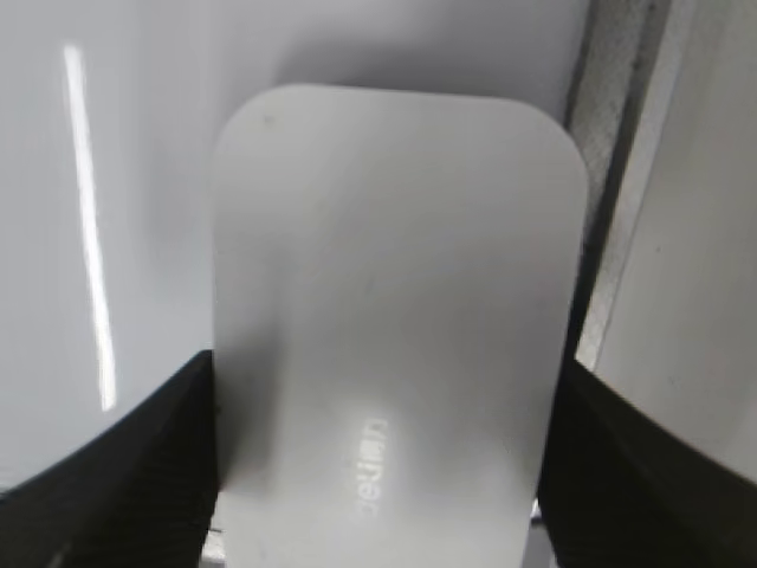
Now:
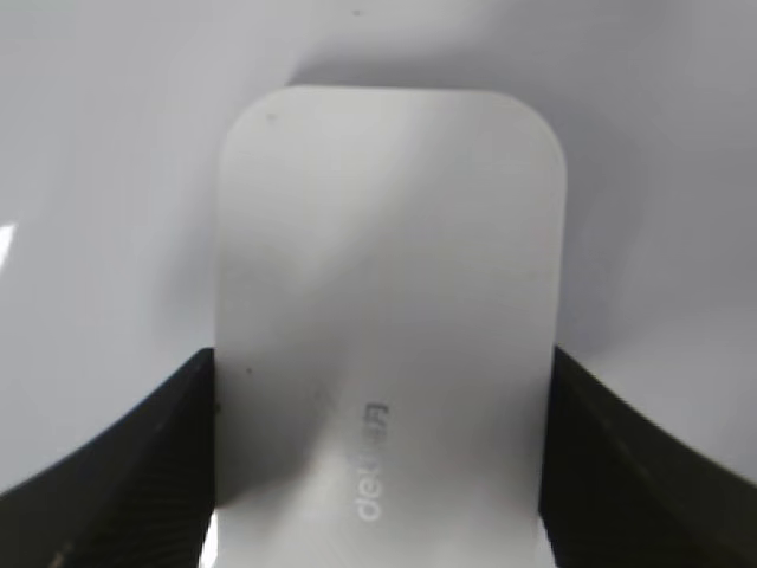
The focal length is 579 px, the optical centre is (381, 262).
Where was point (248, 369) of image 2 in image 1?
moved
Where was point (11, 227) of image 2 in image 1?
out of view
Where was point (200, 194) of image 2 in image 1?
out of view
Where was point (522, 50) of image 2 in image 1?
out of view
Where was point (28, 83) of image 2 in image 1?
out of view
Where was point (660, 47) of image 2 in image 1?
out of view
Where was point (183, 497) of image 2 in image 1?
on the gripper
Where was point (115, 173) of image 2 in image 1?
out of view
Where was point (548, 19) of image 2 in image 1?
out of view
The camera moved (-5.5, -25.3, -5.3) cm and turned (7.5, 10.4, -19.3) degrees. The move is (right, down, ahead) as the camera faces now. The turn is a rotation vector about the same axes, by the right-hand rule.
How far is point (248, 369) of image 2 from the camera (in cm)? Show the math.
Match in image 1: it moved, so can't triangulate
Estimated depth ≈ 10.6 cm
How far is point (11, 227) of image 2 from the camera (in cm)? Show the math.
Match in image 1: out of view, so can't triangulate
Estimated depth ≈ 14.9 cm
